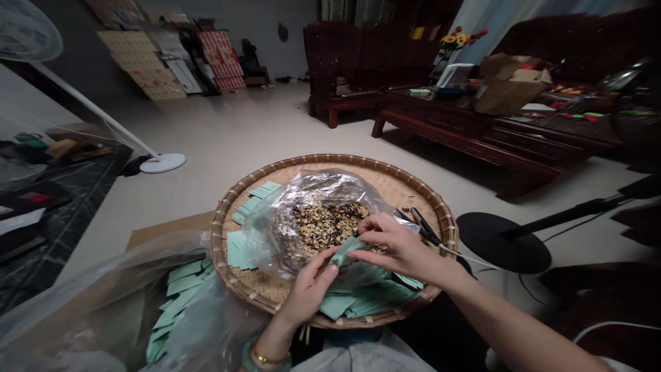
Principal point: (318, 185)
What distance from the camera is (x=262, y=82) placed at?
157.21 inches

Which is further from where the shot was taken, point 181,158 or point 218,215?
point 181,158

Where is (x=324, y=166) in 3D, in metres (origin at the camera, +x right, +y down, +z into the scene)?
(0.026, -0.116, 0.733)

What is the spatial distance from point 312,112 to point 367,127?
911mm

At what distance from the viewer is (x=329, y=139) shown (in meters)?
1.905

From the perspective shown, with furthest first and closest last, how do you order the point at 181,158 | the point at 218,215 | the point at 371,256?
1. the point at 181,158
2. the point at 218,215
3. the point at 371,256

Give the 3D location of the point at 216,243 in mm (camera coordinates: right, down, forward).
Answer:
(-265, 198, 414)

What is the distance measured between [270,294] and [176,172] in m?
1.750

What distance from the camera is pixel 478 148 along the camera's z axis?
1.139 m

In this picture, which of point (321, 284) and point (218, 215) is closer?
point (321, 284)

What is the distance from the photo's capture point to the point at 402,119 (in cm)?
136.7

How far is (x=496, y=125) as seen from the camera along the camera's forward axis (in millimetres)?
1009

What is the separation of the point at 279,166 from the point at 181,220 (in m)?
0.441

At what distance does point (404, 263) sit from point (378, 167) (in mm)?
538

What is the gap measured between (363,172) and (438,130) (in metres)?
1.053

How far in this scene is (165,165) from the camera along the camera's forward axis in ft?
4.877

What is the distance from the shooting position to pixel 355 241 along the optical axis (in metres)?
0.234

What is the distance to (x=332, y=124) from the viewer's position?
6.413ft

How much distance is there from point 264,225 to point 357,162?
0.518 meters

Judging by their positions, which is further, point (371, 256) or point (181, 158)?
point (181, 158)

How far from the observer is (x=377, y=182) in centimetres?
65.4

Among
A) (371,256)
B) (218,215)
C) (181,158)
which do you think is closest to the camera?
(371,256)

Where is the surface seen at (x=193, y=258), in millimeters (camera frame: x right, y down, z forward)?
(-525, 402, 671)
